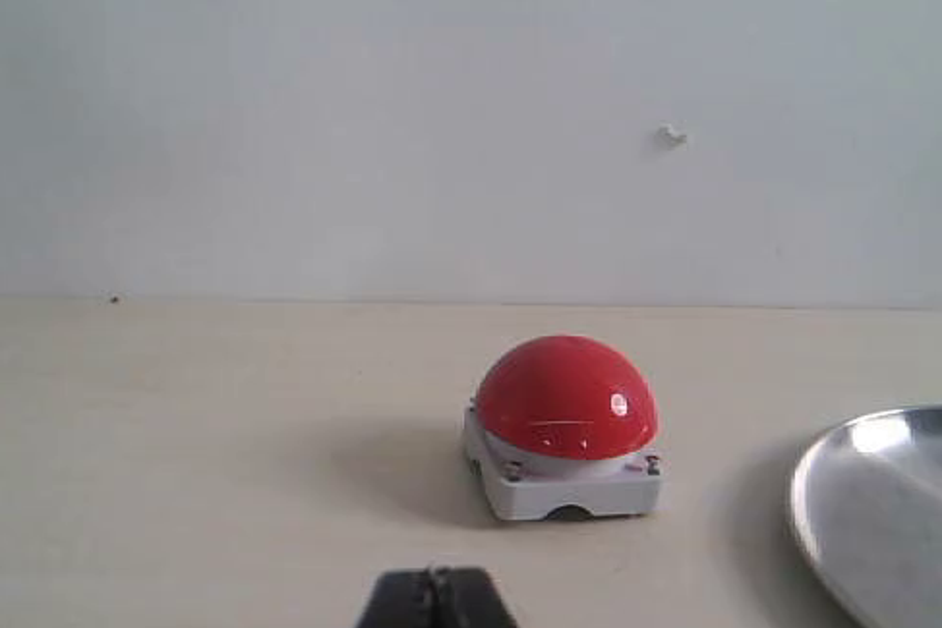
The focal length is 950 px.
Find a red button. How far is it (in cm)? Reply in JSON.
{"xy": [569, 397], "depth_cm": 45.6}
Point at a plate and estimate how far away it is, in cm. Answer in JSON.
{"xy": [937, 547], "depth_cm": 45.3}
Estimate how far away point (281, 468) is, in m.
0.510
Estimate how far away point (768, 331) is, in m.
0.669
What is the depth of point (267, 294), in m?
0.708
